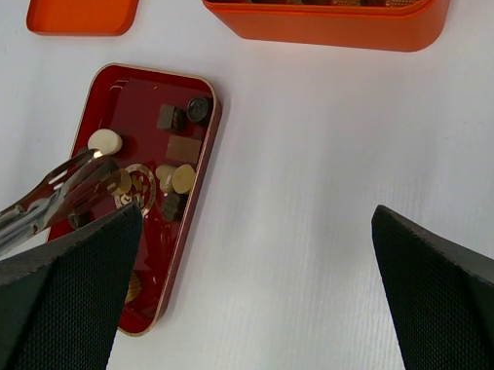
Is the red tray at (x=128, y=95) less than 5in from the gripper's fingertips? No.
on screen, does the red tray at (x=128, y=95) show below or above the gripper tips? Above.
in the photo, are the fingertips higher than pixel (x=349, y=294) Yes.
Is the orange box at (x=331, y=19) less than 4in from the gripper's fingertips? No.
